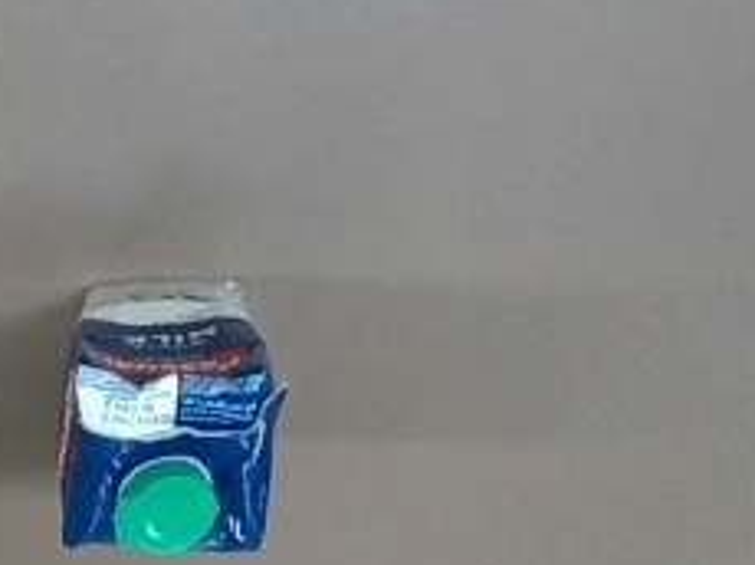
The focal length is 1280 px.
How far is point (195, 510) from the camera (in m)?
0.42
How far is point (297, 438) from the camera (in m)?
0.63
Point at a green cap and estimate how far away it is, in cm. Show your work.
Location: (169, 504)
Opposite edges: (116, 505), (218, 505)
Apparent span = 218 - 116 = 102 px
Real span ≈ 3.4 cm
Depth = focal length × real span / apparent span = 1280 × 3.4 / 102 = 42.7 cm
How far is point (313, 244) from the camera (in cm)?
61.4
